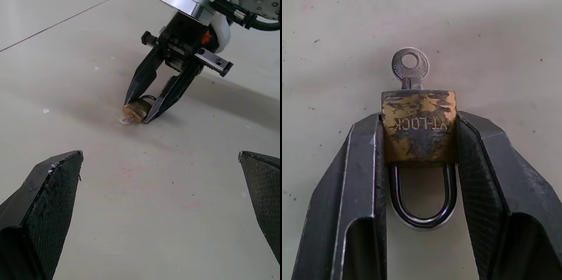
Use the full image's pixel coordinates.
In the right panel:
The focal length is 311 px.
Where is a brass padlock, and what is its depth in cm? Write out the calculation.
Position in the image: (418, 124)
Opposite edges: (419, 90), (419, 162)
Size in the image = 162 - 90 = 72 px
True size ≈ 2.2 cm
Depth = focal length · true size / size in the image = 311 · 2.2 / 72 = 9.5 cm
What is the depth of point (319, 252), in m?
0.057
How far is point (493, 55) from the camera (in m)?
0.114
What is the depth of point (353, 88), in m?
0.113
